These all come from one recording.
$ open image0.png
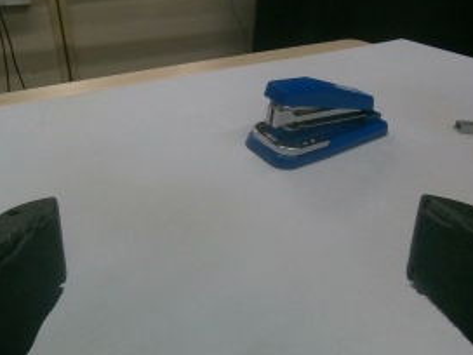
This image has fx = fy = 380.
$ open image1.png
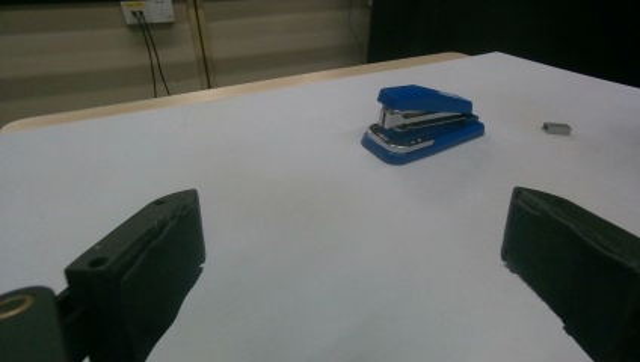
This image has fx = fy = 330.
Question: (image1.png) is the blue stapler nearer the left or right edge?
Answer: right

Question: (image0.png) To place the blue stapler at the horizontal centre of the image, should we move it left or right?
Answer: left

